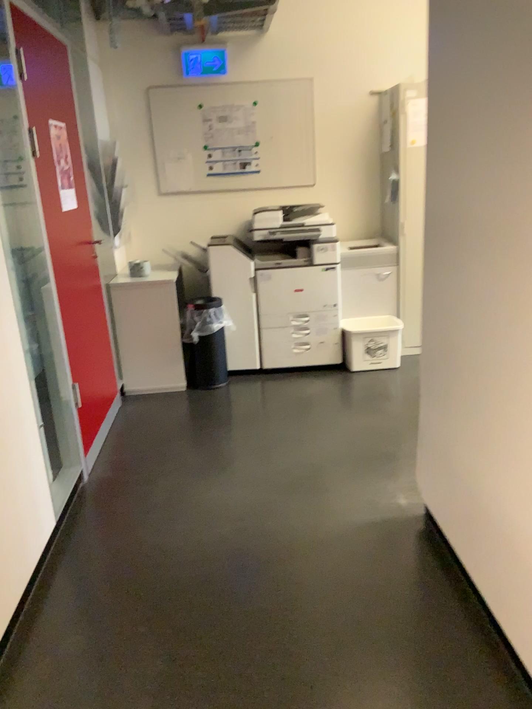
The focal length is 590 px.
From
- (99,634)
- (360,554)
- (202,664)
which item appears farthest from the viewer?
(360,554)

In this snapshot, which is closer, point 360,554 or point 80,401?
point 360,554

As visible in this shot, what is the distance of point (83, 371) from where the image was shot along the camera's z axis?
2941 millimetres

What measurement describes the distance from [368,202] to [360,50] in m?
1.09

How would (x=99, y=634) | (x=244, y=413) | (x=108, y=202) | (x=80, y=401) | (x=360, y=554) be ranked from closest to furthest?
(x=99, y=634), (x=360, y=554), (x=80, y=401), (x=244, y=413), (x=108, y=202)

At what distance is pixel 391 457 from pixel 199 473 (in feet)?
3.11

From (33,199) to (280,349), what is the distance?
214cm

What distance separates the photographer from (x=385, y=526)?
236 cm

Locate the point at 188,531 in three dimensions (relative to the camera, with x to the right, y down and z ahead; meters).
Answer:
(-0.31, 0.76, 2.41)

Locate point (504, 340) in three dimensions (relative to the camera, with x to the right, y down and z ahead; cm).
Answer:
(64, -2, 158)

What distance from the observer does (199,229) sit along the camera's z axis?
460 cm

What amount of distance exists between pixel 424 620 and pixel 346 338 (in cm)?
245

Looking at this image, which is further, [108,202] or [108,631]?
[108,202]

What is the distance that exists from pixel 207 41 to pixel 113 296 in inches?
78.7

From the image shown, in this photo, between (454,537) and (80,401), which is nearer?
(454,537)

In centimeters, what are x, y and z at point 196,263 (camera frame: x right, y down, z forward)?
(-53, -65, 457)

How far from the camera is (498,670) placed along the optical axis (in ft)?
5.47

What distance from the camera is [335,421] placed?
133 inches

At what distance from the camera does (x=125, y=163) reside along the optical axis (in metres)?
4.34

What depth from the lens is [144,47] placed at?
4203 mm

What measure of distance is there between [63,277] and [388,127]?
2806 mm

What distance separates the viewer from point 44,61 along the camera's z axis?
282 cm

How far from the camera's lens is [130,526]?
2473mm
